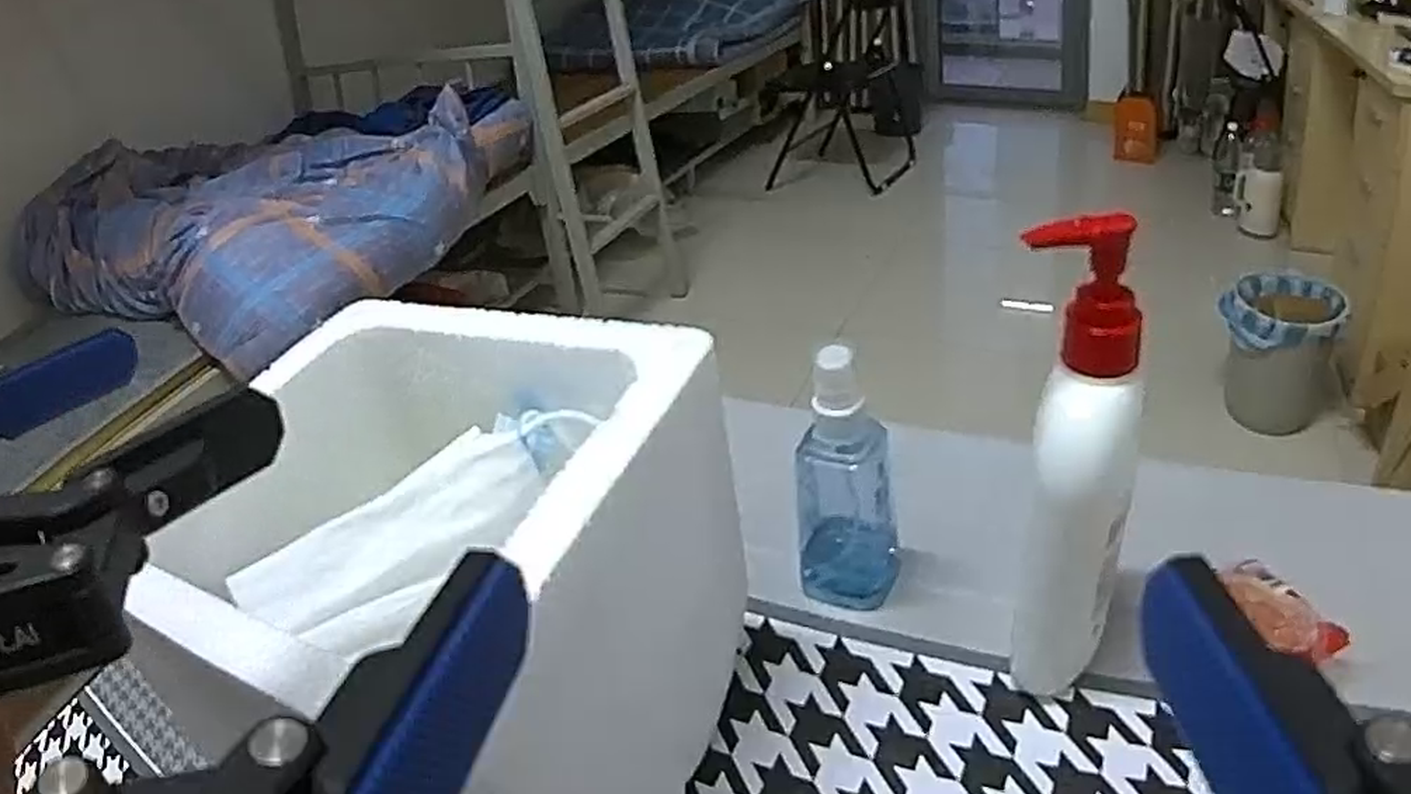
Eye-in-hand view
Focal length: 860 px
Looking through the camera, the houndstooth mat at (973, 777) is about 29.9 centimeters away.
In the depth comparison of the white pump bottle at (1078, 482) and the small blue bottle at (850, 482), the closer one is the white pump bottle.
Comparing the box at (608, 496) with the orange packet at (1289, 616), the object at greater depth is the orange packet.
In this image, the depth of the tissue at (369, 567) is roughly 23.4 centimeters.
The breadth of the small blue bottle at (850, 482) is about 4.1 centimeters.
